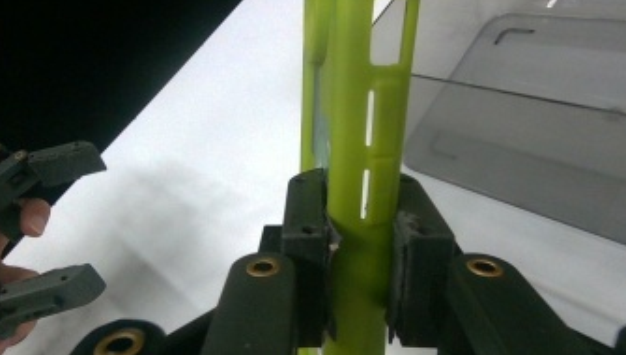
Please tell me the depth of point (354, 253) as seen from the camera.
8.4 cm

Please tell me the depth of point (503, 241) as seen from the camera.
23.5 cm

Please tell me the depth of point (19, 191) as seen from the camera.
24.7 cm

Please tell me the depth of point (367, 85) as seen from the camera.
7.6 cm

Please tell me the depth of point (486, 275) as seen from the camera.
7.0 cm

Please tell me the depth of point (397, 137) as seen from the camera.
7.9 cm

